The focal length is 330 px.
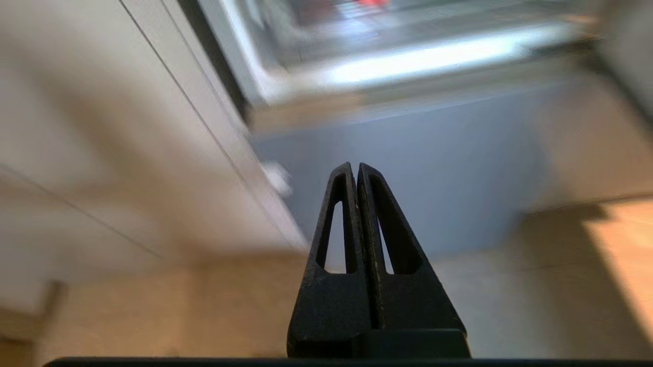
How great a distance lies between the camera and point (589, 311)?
40.40 inches

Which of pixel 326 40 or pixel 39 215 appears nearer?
pixel 326 40

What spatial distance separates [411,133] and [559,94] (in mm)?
249

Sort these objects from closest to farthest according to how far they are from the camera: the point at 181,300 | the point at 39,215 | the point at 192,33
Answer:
1. the point at 192,33
2. the point at 39,215
3. the point at 181,300

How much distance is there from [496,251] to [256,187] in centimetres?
87.3

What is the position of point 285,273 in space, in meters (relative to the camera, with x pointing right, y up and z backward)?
(-0.155, -0.344, -1.242)

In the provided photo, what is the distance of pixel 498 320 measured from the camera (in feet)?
3.451

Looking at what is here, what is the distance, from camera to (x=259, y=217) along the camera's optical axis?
0.985 metres

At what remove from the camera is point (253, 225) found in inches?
40.17

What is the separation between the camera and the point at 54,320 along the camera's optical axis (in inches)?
50.62

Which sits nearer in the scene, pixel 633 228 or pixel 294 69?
pixel 294 69

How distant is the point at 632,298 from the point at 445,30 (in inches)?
43.42

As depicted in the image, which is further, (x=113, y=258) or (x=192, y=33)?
(x=113, y=258)

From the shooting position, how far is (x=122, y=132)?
639 mm

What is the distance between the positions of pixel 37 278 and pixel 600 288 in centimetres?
197.5

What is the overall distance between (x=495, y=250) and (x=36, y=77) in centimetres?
130.0

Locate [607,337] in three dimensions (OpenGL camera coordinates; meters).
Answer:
(0.846, -0.469, -0.984)

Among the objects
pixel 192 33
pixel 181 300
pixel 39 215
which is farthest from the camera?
pixel 181 300

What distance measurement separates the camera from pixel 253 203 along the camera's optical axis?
91.3cm

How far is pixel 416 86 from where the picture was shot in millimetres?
549

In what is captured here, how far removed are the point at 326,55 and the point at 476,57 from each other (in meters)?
0.248

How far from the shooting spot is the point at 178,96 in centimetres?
57.9

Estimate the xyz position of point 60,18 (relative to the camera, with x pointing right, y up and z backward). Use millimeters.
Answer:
(-361, 223, -447)
